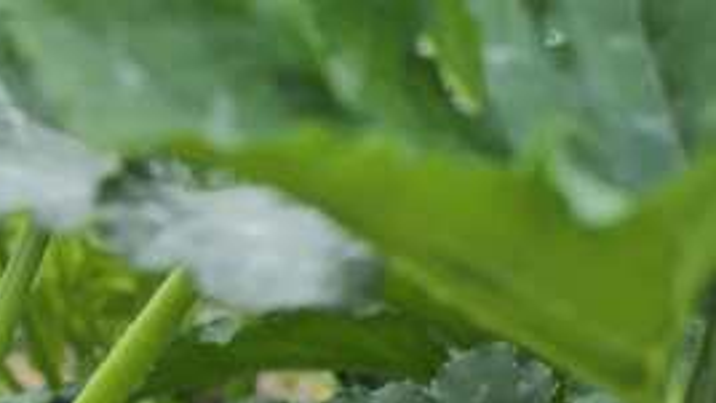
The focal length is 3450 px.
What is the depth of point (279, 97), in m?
1.358
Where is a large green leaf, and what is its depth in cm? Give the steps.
Position in the image: (303, 348)
Edge pixels: (161, 361), (444, 337)
Span in the image = sqrt((444 - 161)^2 + (361 - 337)^2) = 284 px
Actual span: about 16.9 cm
Depth = focal length * actual span / span in the image = 3450 * 16.9 / 284 = 205.3 cm
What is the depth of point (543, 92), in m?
1.396
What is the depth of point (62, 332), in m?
2.757
